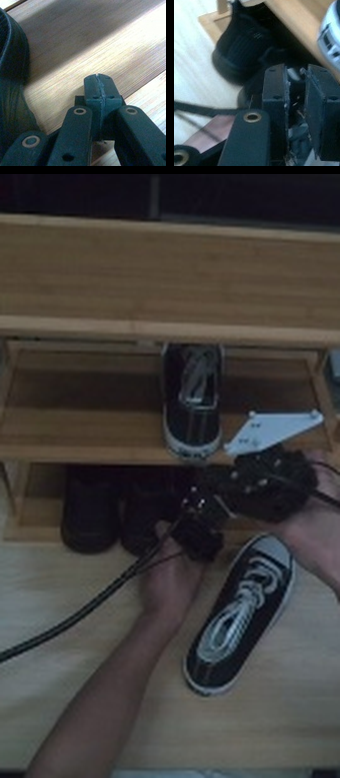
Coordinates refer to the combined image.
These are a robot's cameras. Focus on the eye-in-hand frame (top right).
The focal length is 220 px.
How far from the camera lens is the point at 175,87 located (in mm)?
343

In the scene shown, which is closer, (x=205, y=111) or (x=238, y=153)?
(x=238, y=153)

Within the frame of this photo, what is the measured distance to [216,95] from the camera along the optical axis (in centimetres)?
34.4

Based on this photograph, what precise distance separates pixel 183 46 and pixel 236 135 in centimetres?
34.8

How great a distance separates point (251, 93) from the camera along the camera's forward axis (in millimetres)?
274

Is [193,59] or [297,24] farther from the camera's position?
[193,59]

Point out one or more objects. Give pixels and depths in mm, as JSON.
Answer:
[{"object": "black shoe", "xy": [242, 51], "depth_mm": 291}]

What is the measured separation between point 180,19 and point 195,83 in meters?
0.141

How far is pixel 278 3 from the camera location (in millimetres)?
182

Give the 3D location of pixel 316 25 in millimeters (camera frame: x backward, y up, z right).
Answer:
(-174, 47, 48)

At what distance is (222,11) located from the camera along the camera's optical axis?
414 millimetres

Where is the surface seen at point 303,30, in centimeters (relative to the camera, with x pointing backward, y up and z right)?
(-17.0, 4.1, 3.6)

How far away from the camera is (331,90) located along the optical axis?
0.081 m

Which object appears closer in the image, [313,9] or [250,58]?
[313,9]

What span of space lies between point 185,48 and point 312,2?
25.6cm

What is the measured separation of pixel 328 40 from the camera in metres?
0.143

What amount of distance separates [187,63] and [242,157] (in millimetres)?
332

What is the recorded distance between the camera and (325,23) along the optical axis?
0.148m
